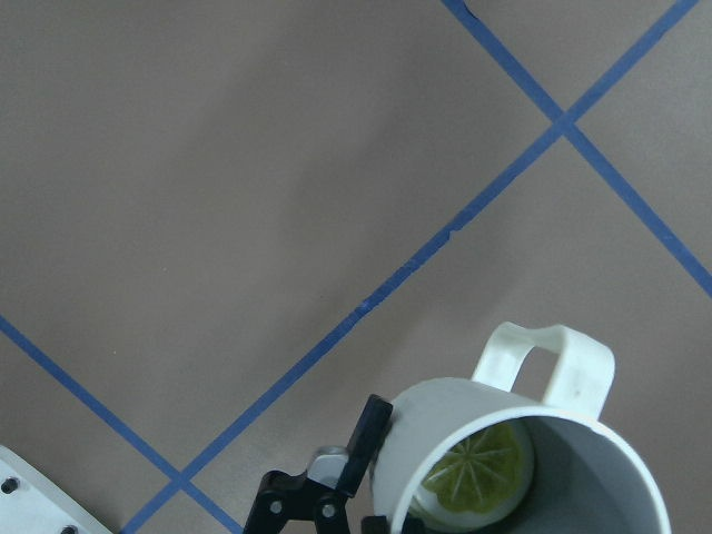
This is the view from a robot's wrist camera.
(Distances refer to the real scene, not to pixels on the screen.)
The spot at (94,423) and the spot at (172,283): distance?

It comes to 13.5 cm.

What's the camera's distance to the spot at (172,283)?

Close to 37.9 cm.

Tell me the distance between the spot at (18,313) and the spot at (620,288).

44.2 cm or so.

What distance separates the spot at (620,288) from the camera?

The depth is 36.5 cm.

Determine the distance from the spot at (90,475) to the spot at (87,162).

Just about 24.7 cm.

